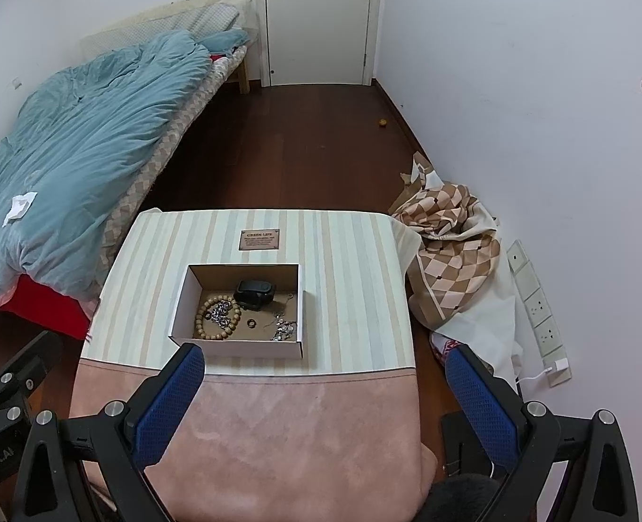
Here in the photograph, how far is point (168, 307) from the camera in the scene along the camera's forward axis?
445 millimetres

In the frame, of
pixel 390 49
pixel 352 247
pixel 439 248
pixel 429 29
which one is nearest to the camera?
pixel 352 247

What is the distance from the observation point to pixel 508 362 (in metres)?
0.615

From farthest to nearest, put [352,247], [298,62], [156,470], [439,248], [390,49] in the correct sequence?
[298,62], [390,49], [439,248], [352,247], [156,470]

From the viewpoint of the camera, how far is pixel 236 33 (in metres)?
1.468

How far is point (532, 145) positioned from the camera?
60.5 centimetres

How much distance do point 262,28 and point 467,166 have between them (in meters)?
1.890

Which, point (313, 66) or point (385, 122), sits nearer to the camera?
point (385, 122)

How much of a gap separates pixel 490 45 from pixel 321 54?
1.682 metres

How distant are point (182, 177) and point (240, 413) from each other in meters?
1.344

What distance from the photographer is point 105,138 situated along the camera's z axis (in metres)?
0.574

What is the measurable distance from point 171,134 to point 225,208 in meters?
0.452

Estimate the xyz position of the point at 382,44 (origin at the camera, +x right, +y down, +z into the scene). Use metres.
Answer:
(0.468, -1.677, 1.757)

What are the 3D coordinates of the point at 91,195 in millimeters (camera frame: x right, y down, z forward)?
(-495, -141, 470)

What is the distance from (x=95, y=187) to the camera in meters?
0.483

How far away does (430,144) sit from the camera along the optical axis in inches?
51.31

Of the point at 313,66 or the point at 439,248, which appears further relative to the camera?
the point at 313,66

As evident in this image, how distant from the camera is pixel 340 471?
1.009 ft

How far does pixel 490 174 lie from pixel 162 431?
1053 millimetres

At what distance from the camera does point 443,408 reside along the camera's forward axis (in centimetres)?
73.4

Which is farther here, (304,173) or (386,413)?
(304,173)

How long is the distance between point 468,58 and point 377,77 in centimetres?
145.8

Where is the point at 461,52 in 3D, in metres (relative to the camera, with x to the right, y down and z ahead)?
(0.555, -0.833, 0.835)
